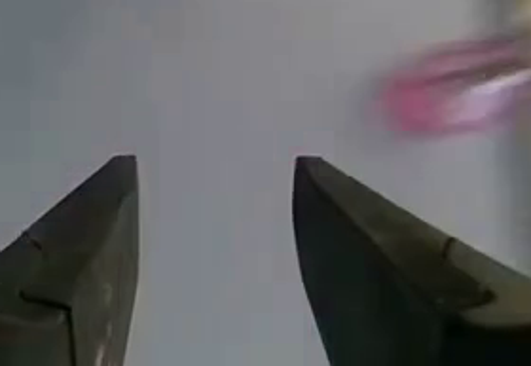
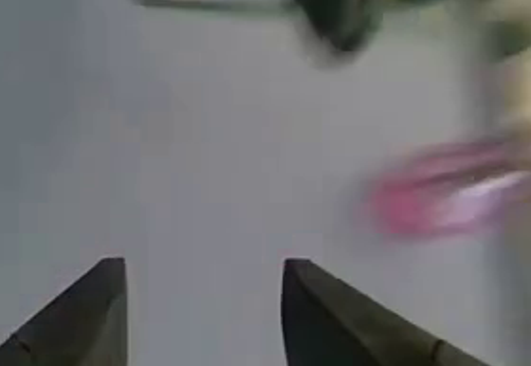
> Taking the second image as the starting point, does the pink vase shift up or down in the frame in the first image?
up
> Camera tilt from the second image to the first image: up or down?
down
